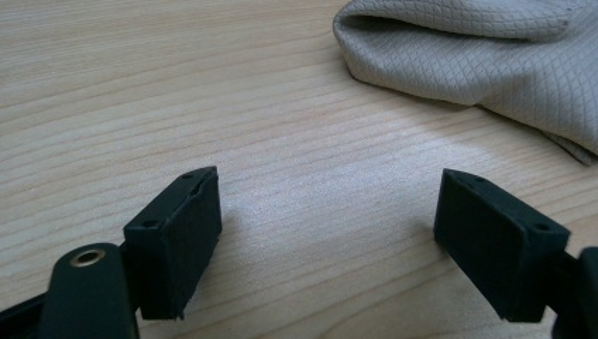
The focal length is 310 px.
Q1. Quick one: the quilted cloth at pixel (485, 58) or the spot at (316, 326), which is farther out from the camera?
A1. The quilted cloth at pixel (485, 58).

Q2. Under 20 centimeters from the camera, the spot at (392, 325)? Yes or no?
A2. yes

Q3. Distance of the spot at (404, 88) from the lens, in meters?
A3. Somewhere near 0.126 meters.

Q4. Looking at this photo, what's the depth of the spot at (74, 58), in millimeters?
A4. Maybe 143 millimeters.

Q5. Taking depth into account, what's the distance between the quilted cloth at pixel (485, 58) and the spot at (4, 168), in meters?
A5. Close to 0.184 meters.

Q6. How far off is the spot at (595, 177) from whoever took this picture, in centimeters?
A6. About 11.4 centimeters from the camera.

